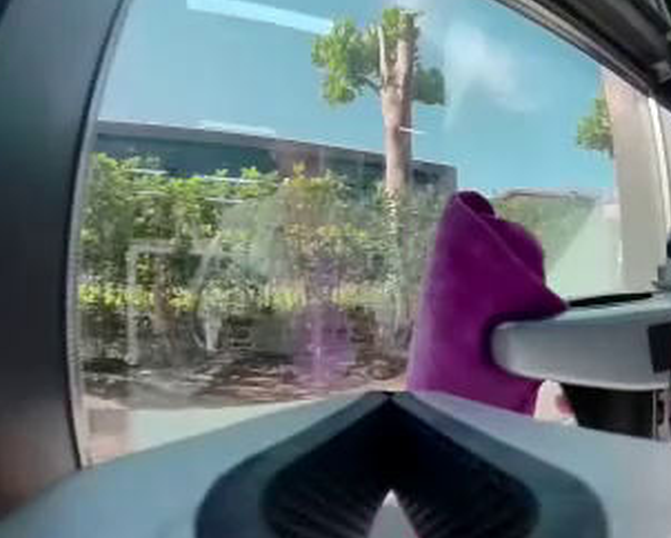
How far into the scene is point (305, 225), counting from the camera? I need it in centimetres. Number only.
31.7
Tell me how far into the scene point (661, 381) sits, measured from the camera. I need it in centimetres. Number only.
9.0
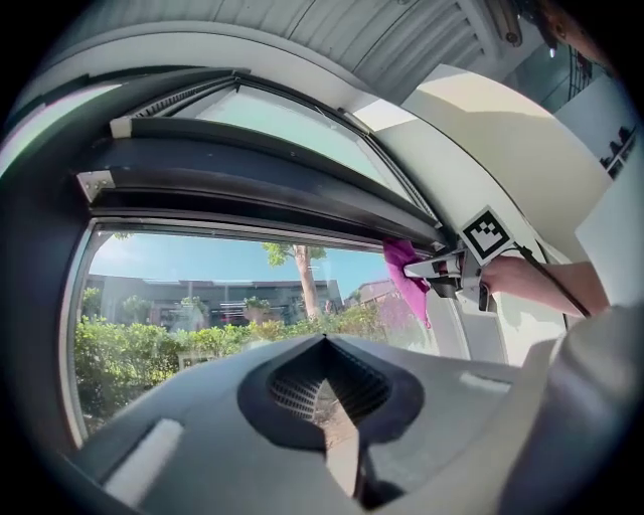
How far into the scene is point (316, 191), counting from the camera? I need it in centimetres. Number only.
21.1
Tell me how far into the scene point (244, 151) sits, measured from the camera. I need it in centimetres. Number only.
15.9
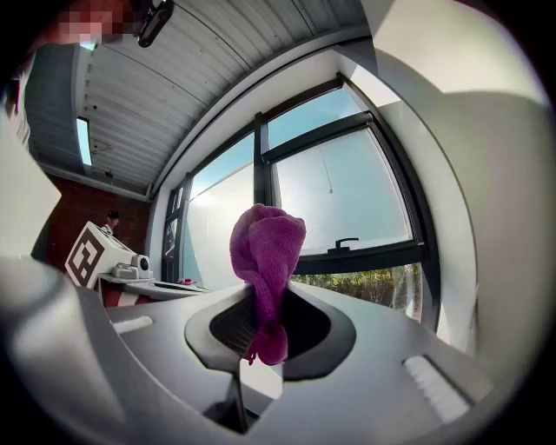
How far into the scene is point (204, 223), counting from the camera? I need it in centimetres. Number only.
147.3
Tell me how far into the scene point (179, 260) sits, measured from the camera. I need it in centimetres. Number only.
159.6
